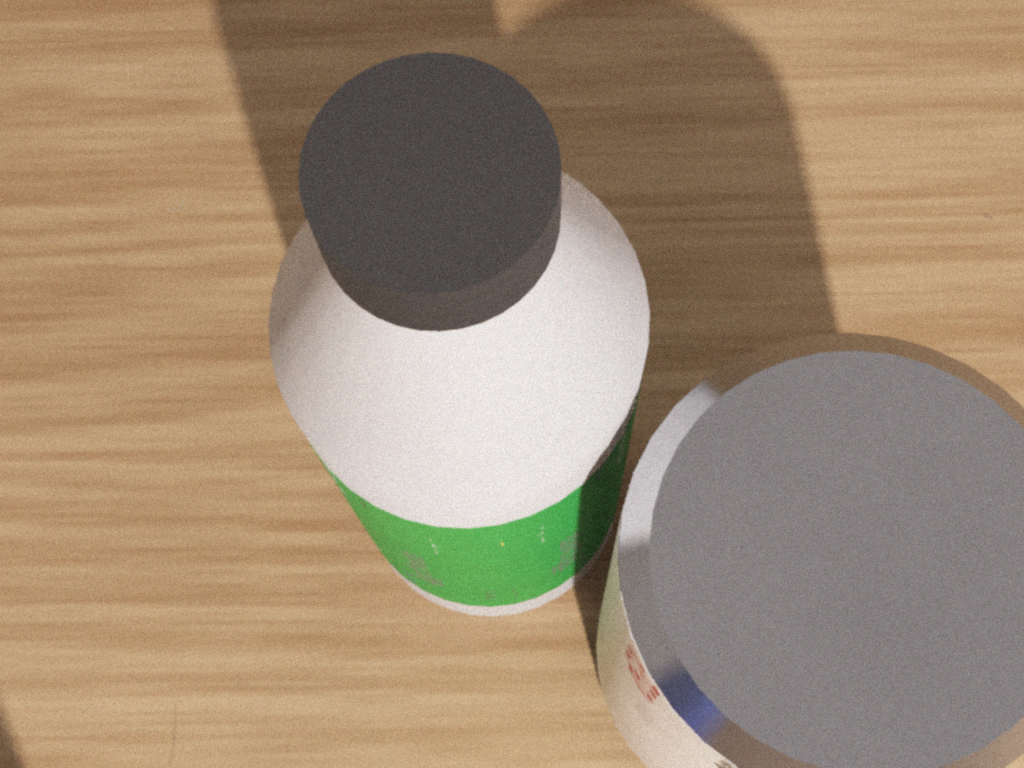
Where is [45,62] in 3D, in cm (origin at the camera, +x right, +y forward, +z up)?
(-11.5, 36.1, 7.9)

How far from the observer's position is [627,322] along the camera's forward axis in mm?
206

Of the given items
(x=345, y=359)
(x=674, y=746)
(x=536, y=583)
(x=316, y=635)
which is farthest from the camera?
(x=316, y=635)

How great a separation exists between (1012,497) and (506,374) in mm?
72

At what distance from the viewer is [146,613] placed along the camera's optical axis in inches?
12.63

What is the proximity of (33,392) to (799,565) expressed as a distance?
0.205 meters

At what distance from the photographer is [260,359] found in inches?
13.26

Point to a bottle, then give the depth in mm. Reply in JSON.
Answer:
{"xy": [460, 333], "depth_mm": 180}

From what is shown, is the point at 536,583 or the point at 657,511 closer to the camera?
the point at 657,511

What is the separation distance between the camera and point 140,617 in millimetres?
321

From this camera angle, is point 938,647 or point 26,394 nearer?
point 938,647

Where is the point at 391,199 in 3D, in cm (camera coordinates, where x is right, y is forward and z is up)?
(-1.4, 16.5, 2.1)

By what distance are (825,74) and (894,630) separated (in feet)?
0.636

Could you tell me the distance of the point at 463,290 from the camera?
0.162 m

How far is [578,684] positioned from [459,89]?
0.579 feet

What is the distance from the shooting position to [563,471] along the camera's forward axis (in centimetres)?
20.7

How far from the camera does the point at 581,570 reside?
1.014 feet

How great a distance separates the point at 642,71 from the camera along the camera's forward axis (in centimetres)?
35.5
